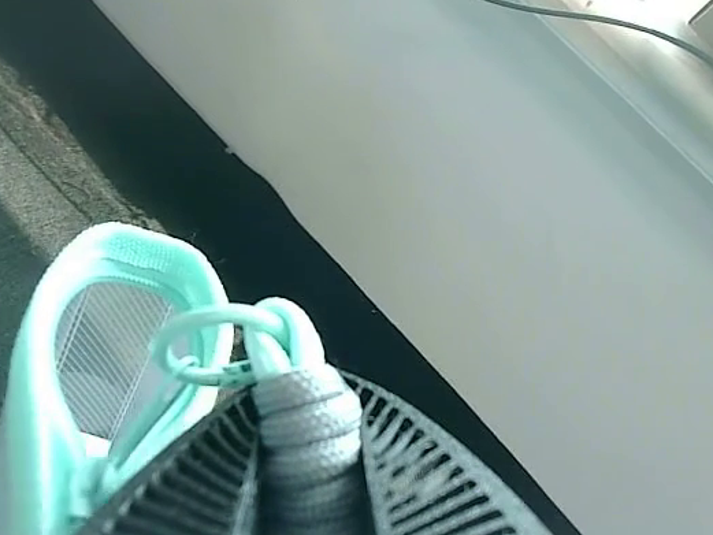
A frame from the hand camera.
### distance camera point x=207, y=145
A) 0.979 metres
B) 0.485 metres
B

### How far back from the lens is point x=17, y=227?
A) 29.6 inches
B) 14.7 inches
B

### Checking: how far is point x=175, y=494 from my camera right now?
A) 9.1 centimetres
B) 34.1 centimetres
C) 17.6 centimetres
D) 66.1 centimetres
A

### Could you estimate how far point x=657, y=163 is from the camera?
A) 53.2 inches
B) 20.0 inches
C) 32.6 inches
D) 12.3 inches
D

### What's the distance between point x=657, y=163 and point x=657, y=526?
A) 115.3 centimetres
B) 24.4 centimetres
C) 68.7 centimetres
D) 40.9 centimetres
B

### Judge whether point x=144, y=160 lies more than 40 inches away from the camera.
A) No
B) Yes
A

